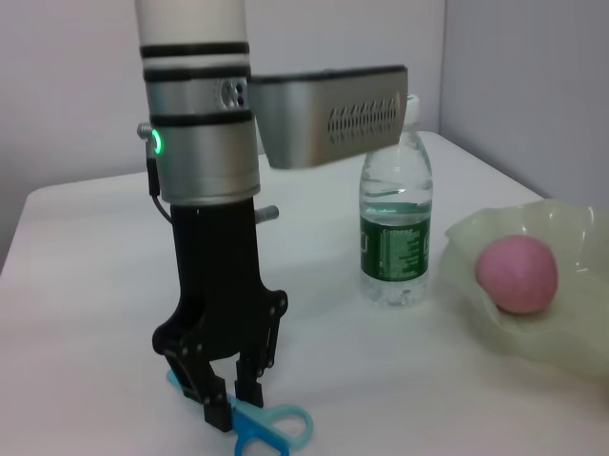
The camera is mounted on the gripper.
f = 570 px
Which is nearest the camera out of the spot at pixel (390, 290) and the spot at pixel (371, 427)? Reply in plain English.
The closer one is the spot at pixel (371, 427).
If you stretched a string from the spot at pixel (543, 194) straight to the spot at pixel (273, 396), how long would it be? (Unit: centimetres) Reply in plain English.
About 45.2 centimeters.
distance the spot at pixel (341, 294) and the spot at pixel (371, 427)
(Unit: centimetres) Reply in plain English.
About 15.9 centimeters apart.
